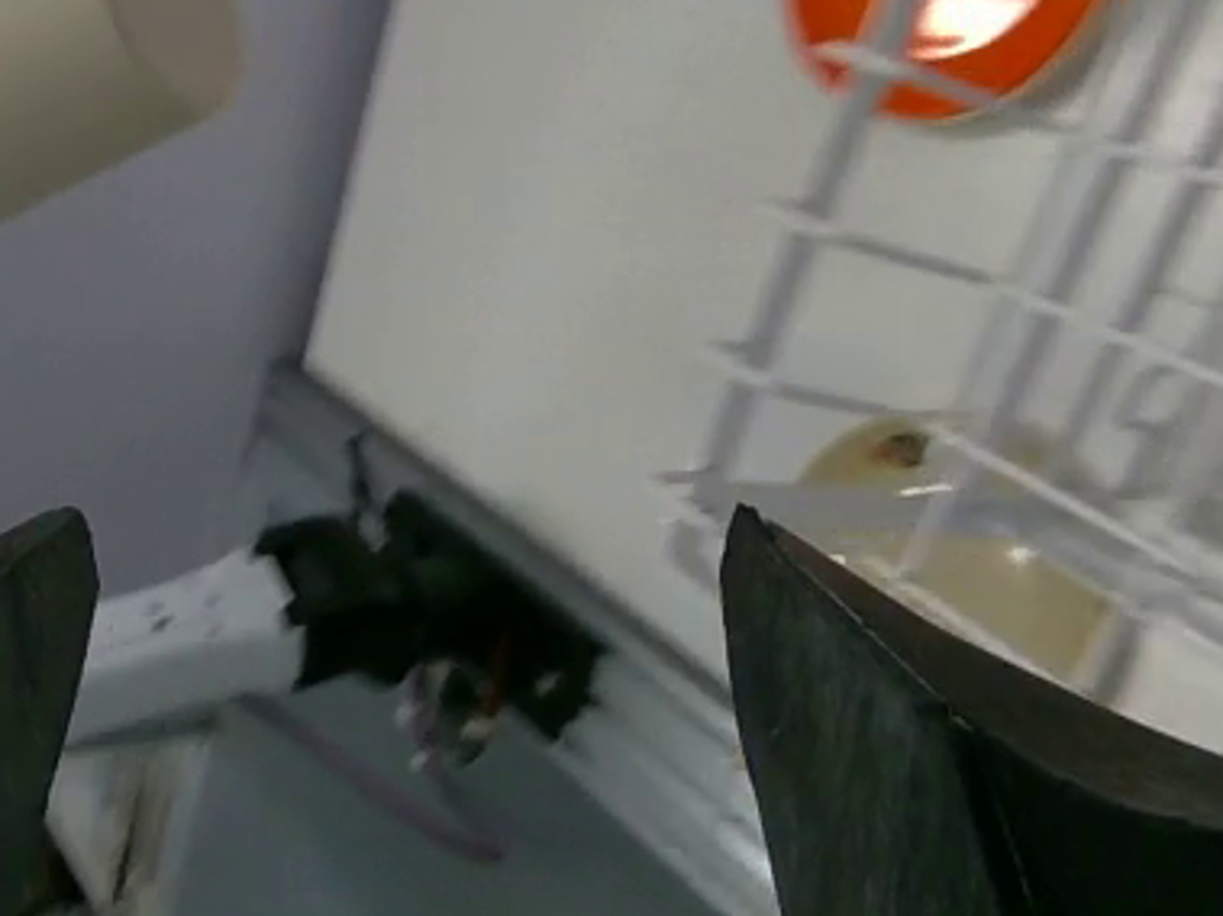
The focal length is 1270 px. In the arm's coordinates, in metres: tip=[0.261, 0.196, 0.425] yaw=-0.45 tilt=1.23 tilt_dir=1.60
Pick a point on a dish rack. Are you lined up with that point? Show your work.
Dish rack: pixel (1214, 317)
Where the gripper would land if it went straight down: right of the picture
Error right in the picture ~ -0.075 m
Error up in the picture ~ 0.076 m
Picture right, in the arm's axes = (cos(yaw), sin(yaw)) = (cos(-0.45), sin(-0.45)) = (0.900, -0.435)
Picture up, in the arm's axes = (-sin(yaw), cos(yaw)) = (0.435, 0.900)
Move = error right * picture right + error up * picture up = -0.075 * (0.900, -0.435) + 0.076 * (0.435, 0.900) = (-0.034, 0.101) m
Goal = tip + move = (0.261, 0.196) + (-0.034, 0.101) = (0.227, 0.297) m
Length of the move = sqrt((-0.034)**2 + 0.101**2) = 0.107 m
Lined up (within 0.02 m)? 0.107 >= 0.02, so no
